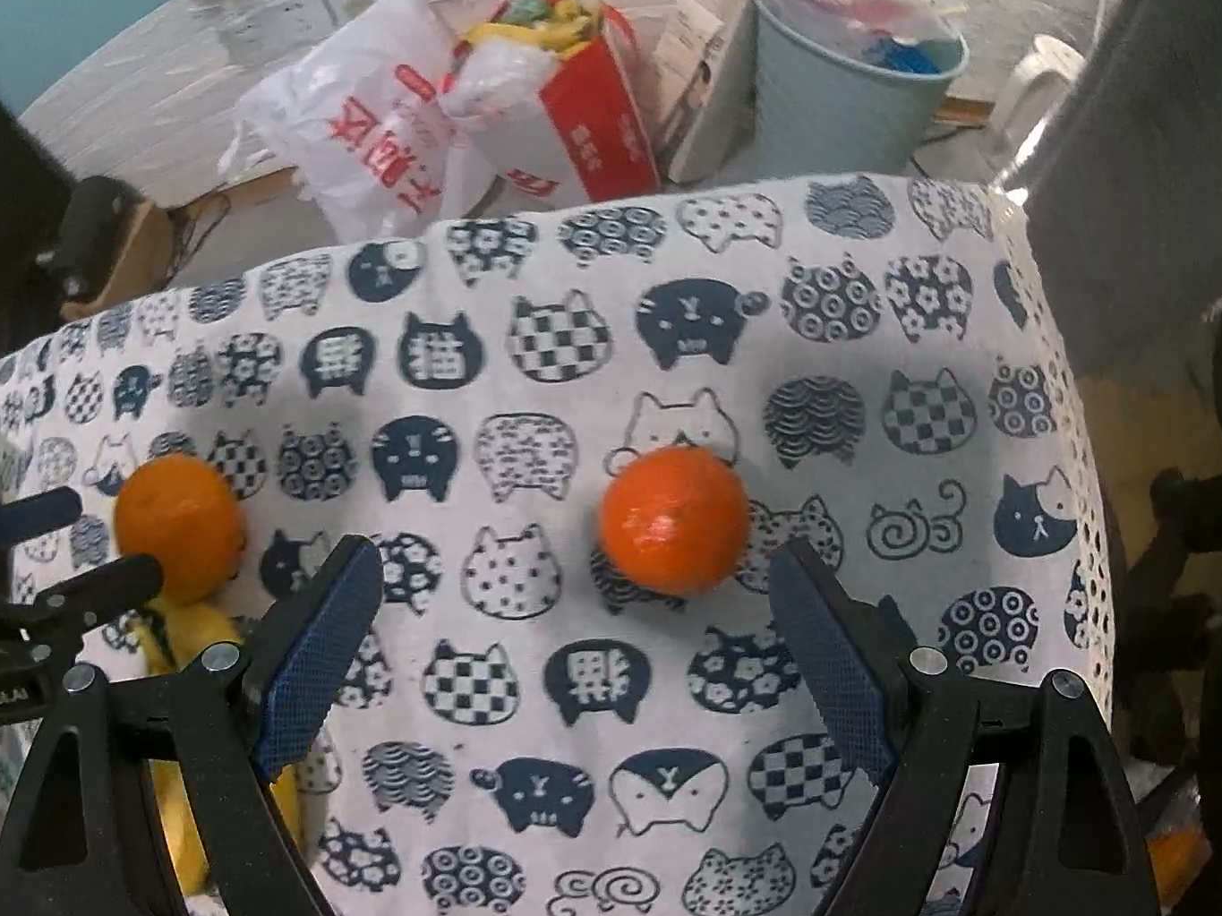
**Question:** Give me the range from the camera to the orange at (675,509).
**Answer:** The depth is 156 mm.

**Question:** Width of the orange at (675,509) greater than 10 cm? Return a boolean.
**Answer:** False

